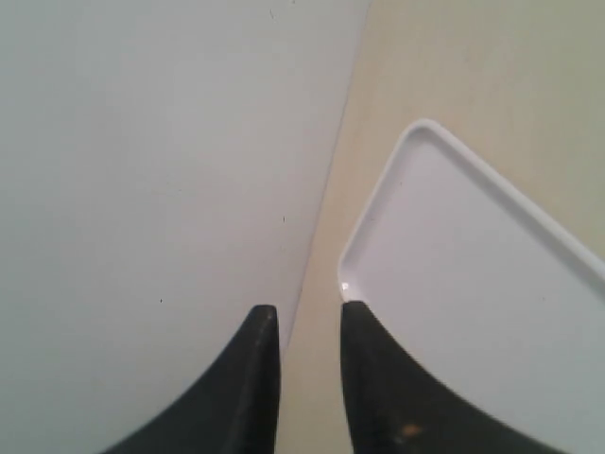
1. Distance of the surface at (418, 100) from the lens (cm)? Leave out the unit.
39.1
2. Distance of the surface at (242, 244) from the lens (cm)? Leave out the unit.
49.4
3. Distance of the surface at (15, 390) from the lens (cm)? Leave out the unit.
43.3
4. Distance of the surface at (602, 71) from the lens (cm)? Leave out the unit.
26.7
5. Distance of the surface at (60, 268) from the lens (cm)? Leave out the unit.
40.7
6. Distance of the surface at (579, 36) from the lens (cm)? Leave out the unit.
27.8
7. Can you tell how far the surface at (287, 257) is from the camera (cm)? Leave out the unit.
53.4
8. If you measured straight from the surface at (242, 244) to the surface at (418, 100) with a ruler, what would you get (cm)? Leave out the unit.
23.0
